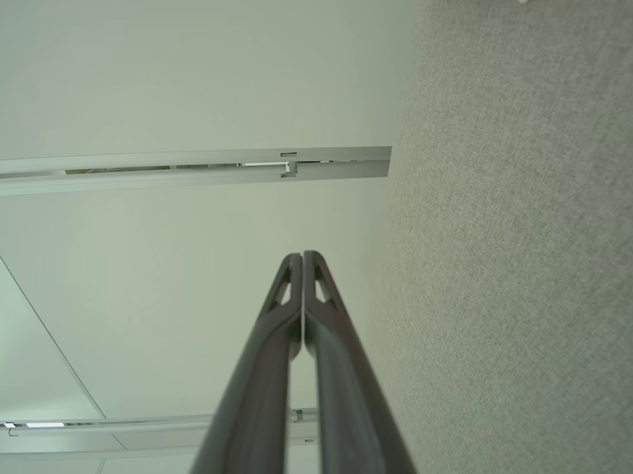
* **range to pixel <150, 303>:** 93.3 cm
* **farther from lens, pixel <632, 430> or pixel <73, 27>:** pixel <73, 27>
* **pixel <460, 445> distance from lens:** 25.3 cm
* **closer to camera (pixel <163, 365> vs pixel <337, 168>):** pixel <337, 168>
